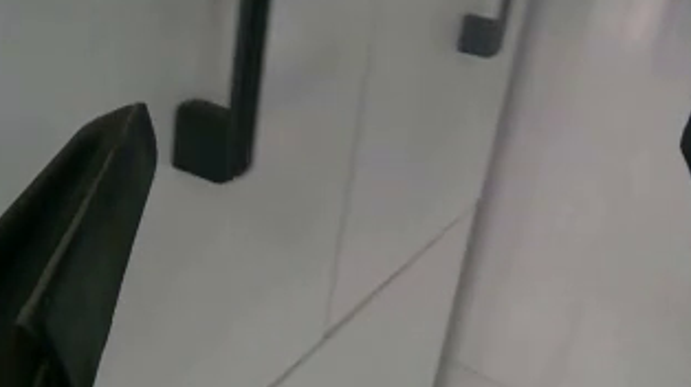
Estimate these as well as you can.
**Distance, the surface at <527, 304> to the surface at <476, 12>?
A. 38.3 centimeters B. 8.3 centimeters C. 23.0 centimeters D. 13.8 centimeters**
A.

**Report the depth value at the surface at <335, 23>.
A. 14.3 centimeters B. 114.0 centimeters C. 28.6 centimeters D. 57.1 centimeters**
C.

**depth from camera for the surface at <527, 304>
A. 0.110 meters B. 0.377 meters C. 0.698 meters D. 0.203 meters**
C.

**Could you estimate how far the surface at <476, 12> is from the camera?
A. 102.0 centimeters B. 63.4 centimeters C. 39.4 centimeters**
C.

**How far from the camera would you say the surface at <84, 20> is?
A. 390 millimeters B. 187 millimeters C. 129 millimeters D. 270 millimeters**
B.

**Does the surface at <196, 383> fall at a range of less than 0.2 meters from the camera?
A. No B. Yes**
A.

